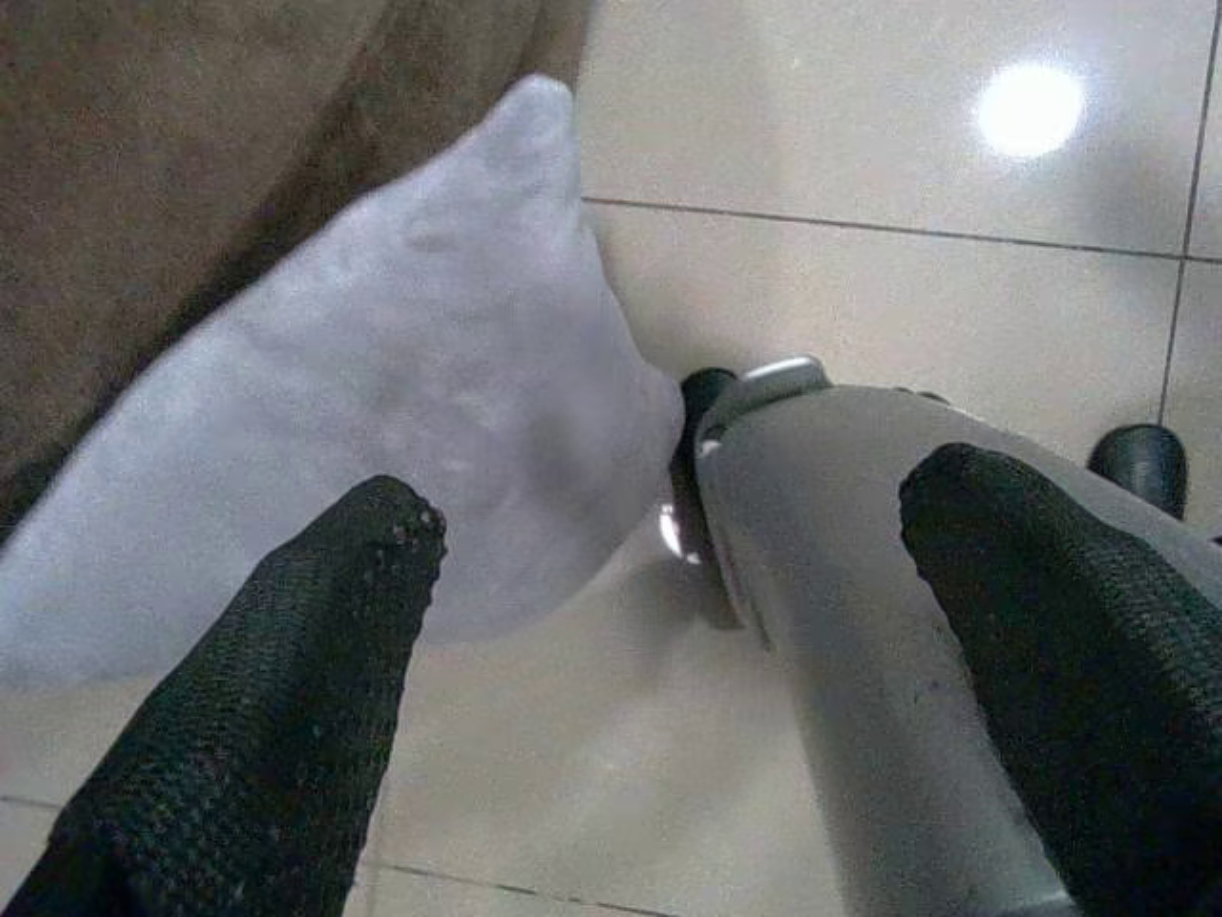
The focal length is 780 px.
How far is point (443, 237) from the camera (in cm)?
24.9
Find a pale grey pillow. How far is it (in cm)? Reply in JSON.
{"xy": [363, 438], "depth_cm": 26.1}
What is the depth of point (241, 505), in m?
0.263
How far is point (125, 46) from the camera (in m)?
0.248
